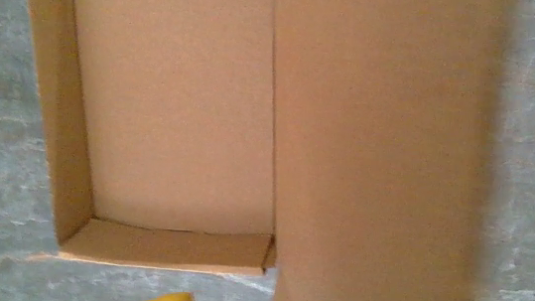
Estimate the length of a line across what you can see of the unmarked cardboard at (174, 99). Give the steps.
Actual size: about 14.7 cm
Edges: (41, 99), (272, 99)
Size in pixels = 272 - 41 = 231 px
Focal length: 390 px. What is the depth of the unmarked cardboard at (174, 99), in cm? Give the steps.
Distance from the camera = focal length * actual size / size in pixels = 390 * 14.7 / 231 = 24.8 cm
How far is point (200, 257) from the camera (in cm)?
24.6
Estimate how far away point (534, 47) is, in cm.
21.9
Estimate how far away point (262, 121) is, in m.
0.254
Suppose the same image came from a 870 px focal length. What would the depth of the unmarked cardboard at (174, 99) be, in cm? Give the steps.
Distance from the camera = focal length * actual size / size in pixels = 870 * 14.7 / 231 = 55.4 cm
